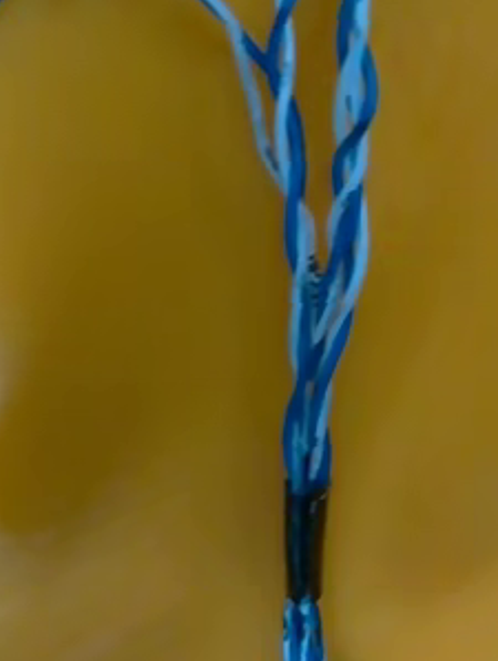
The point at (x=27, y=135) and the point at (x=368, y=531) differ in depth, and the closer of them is the point at (x=27, y=135).
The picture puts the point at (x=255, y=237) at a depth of 9.8 cm.
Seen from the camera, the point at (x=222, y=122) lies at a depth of 9.2 cm.
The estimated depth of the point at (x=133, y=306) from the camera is 10.1 cm.
